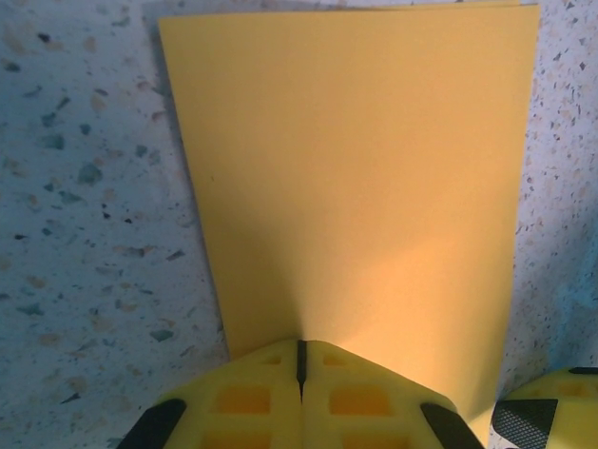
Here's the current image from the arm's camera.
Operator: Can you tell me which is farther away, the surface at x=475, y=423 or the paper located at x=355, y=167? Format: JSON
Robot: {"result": "surface at x=475, y=423"}
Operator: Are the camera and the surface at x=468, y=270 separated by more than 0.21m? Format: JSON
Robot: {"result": false}
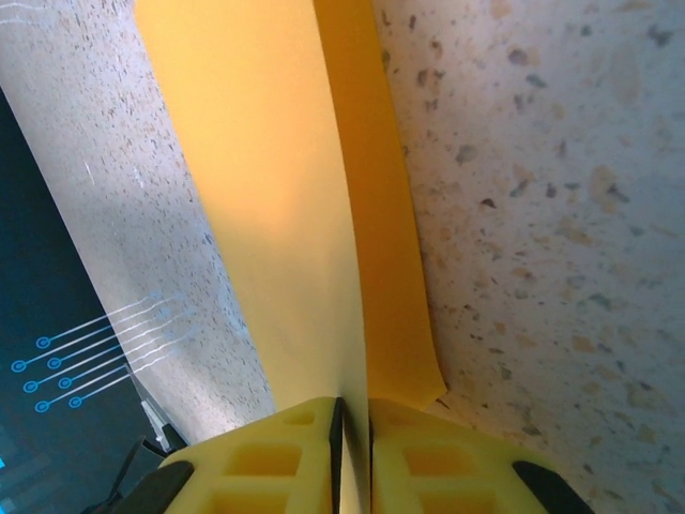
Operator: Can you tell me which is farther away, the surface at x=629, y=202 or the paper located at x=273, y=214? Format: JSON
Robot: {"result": "paper located at x=273, y=214"}
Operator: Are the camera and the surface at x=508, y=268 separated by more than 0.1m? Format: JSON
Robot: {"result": false}
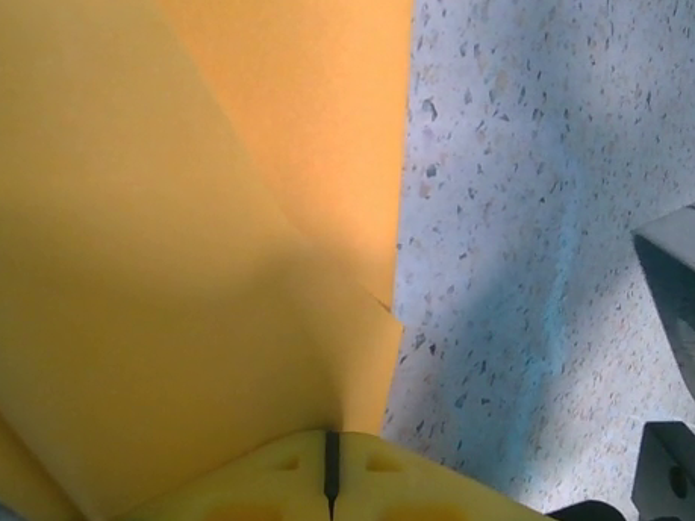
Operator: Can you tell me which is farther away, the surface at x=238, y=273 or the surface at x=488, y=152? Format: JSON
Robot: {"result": "surface at x=488, y=152"}
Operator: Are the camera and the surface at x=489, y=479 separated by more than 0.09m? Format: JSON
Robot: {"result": true}
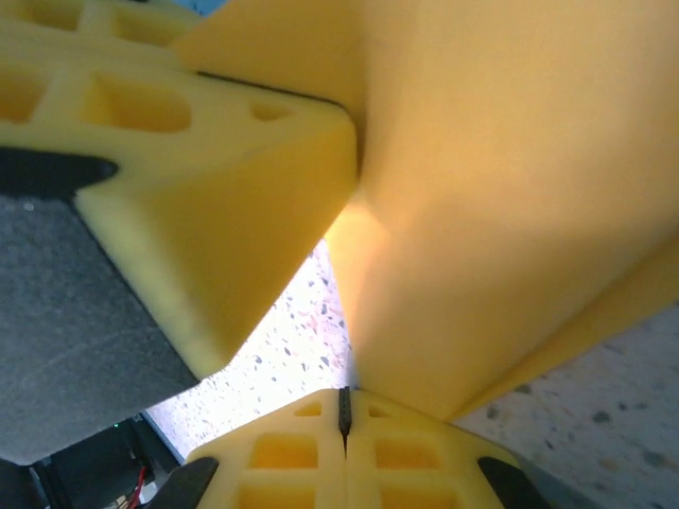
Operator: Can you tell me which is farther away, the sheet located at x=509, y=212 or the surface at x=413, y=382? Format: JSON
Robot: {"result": "surface at x=413, y=382"}
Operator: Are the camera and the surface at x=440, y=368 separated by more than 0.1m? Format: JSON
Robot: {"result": false}
